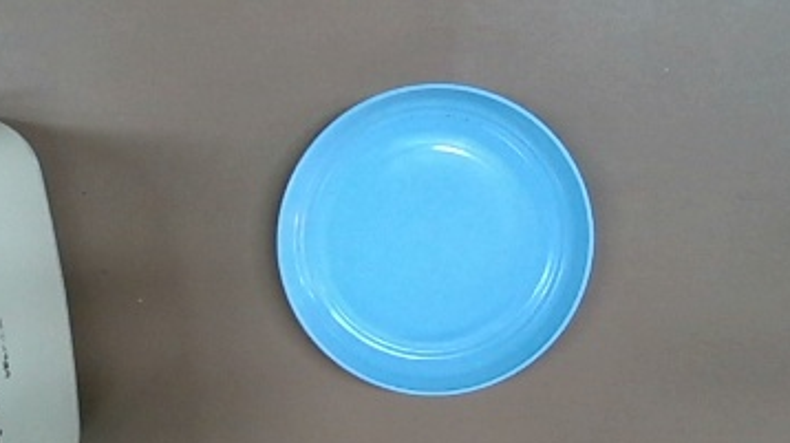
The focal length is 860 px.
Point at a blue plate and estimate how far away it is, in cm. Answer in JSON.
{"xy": [438, 208], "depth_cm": 54.8}
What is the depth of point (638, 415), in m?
0.574
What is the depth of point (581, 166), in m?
0.552
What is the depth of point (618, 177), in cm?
55.3
